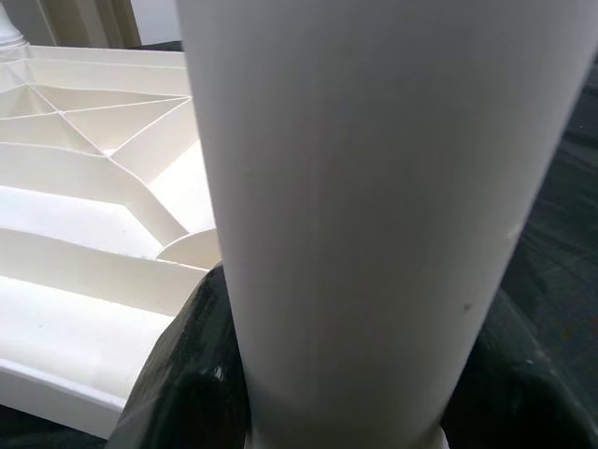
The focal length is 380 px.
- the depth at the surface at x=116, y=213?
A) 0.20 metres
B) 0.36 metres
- A
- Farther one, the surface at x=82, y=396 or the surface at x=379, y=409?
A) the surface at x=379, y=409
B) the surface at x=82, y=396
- B
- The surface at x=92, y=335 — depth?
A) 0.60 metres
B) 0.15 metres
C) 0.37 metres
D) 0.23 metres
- B
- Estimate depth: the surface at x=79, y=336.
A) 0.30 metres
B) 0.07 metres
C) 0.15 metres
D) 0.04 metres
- C
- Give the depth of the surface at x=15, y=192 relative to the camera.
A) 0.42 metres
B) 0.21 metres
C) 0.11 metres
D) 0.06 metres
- B
